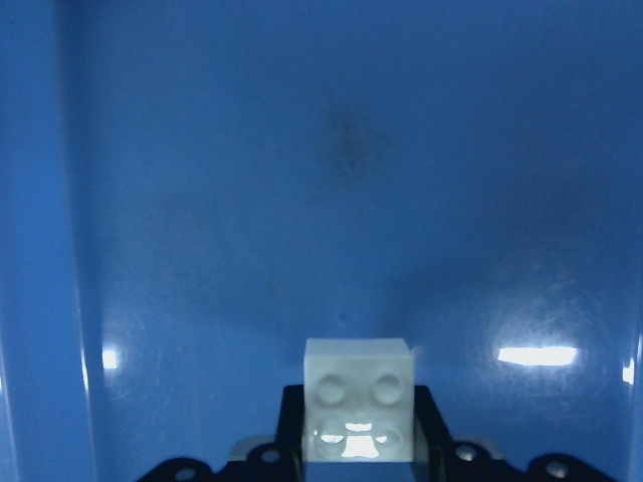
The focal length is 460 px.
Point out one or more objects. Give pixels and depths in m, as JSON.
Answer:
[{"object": "tray floor", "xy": [301, 201], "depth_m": 0.169}]

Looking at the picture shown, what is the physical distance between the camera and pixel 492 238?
0.539 ft

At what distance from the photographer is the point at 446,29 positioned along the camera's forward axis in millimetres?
156

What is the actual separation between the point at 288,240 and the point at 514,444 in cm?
11.5

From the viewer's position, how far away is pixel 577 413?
0.565 feet

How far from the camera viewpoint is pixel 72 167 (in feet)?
0.570

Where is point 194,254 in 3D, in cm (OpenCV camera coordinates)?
(-4.9, 0.5, 17.5)

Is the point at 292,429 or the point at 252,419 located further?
the point at 252,419

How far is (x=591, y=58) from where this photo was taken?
0.154 m

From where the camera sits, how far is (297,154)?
0.166 meters

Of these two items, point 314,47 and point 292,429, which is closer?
point 292,429

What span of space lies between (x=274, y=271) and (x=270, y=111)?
0.058 m

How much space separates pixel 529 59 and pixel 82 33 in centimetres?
15.6

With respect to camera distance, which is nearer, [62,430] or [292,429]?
[292,429]

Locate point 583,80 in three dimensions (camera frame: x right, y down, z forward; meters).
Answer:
(0.086, -0.053, 0.155)

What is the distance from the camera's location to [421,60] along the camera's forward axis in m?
0.158

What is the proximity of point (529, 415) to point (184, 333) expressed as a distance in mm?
134

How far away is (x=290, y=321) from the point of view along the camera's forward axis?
17.6 cm
